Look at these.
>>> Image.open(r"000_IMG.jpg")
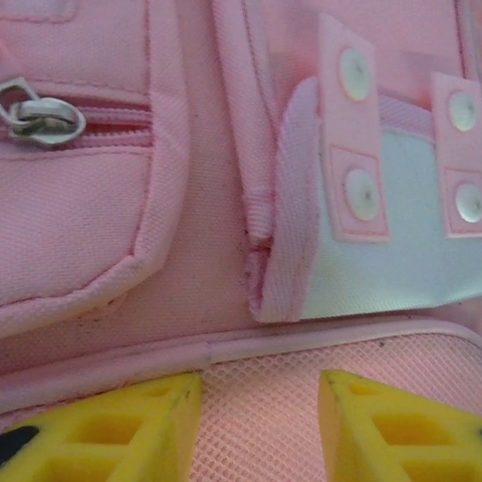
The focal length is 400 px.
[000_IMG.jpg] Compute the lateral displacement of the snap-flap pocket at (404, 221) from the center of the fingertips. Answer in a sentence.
Laterally, the snap-flap pocket at (404, 221) lies away from the gripper tips by 0.040 metres right.

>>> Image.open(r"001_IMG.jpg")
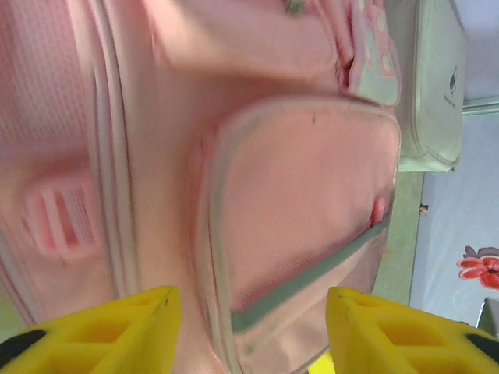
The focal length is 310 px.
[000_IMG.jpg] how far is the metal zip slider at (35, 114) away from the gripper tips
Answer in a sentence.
The gap between the jaw tips and the metal zip slider at (35, 114) is about 0.070 metres.

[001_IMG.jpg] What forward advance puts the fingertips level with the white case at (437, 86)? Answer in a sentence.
The forward offset of the white case at (437, 86) from the gripper's fingertips along the gripper's axis is 0.342 metres.

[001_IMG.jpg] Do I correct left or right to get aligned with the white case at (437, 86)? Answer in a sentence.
Horizontally, the white case at (437, 86) is offset from the gripper to the right.

